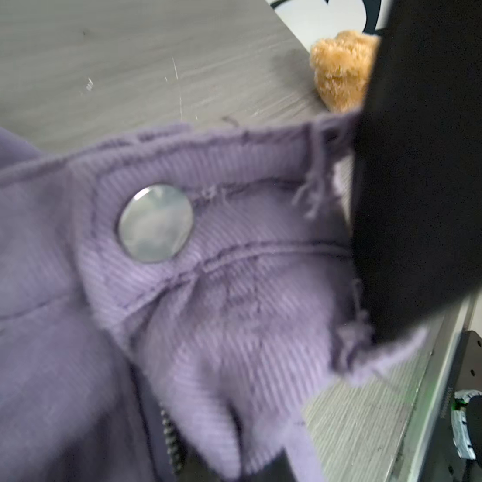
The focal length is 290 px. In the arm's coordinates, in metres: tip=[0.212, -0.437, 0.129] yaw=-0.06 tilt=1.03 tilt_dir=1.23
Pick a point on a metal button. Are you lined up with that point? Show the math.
Metal button: pixel (156, 218)
Spot straight below the gripper: (230, 403)
Gap right in the picture ~ -0.036 m
Gap up in the picture ~ 0.042 m
Picture right, in the arm's axes = (cos(yaw), sin(yaw)) = (cos(-0.06), sin(-0.06)) = (0.998, -0.060)
Picture up, in the arm's axes = (-sin(yaw), cos(yaw)) = (0.060, 0.998)
Move = gap right * picture right + gap up * picture up = -0.036 * (0.998, -0.060) + 0.042 * (0.060, 0.998) = (-0.033, 0.044) m
Goal = tip + move = (0.212, -0.437) + (-0.033, 0.044) = (0.179, -0.393) m
Distance to move = sqrt((-0.033)**2 + 0.044**2) = 0.055 m
Lined up (within 0.02 m)? 0.055 >= 0.02, so no
